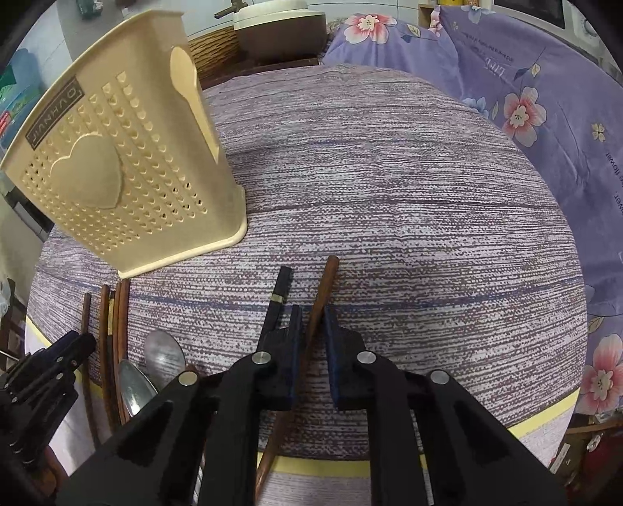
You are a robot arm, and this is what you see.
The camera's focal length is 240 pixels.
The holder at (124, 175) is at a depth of 9.2 cm.
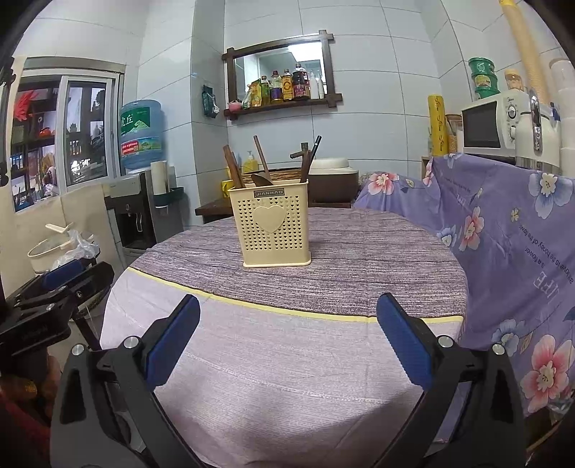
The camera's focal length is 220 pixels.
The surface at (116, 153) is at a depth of 100.2 cm.
